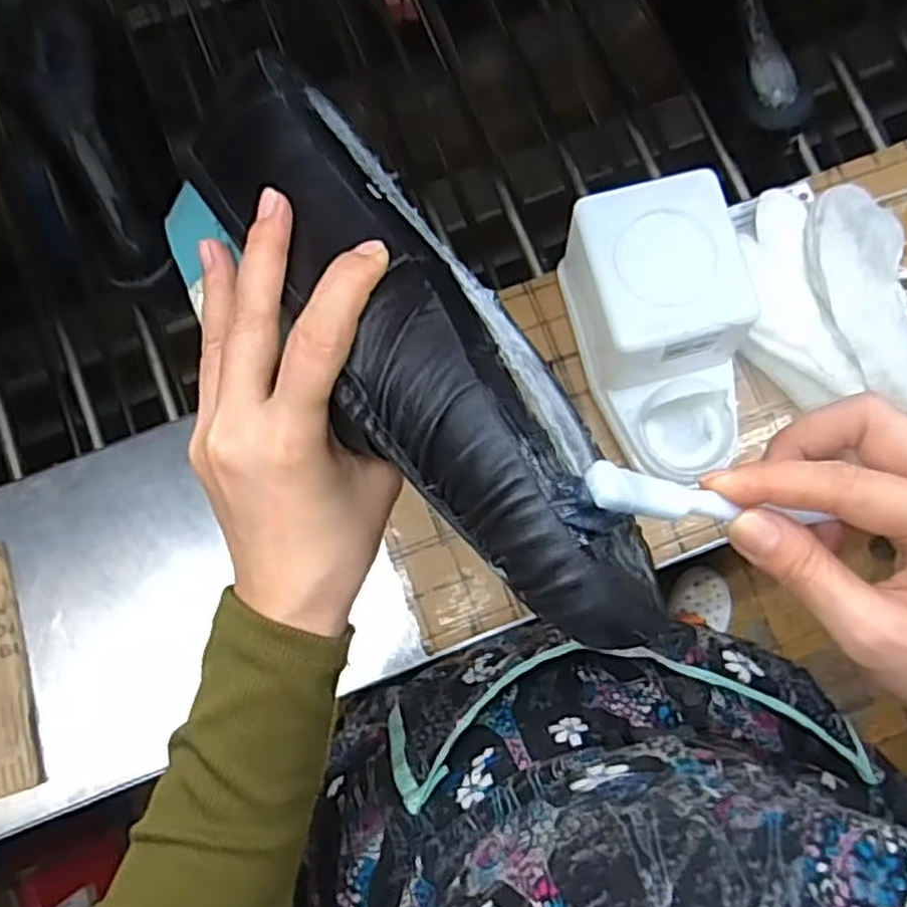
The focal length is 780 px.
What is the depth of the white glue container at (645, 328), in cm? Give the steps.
Edge pixels: (627, 186), (709, 472)
Real size ≈ 20.0 cm
Size in pixels = sqrt((709 - 627)^2 + (472 - 186)^2) = 298 px
Distance = focal length * real size / size in pixels = 780 * 20.0 / 298 = 52.3 cm
